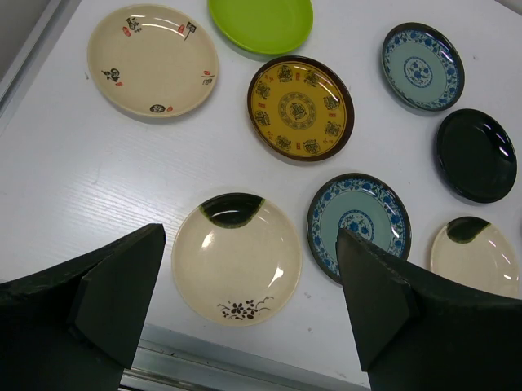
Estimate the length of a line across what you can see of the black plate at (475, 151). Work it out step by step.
Physical size ≈ 14.8 cm
Edge pixels: (461, 110), (492, 201)
Apparent size = sqrt((492 - 461)^2 + (201 - 110)^2) = 96 px
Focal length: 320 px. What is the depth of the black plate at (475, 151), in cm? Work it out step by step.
Distance from the camera = focal length * physical size / apparent size = 320 * 14.8 / 96 = 49.3 cm
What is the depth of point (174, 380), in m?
0.346
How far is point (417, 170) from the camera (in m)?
0.469
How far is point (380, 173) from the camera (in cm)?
45.3
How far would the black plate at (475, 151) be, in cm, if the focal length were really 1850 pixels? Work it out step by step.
Distance from the camera = focal length * physical size / apparent size = 1850 * 14.8 / 96 = 285.2 cm
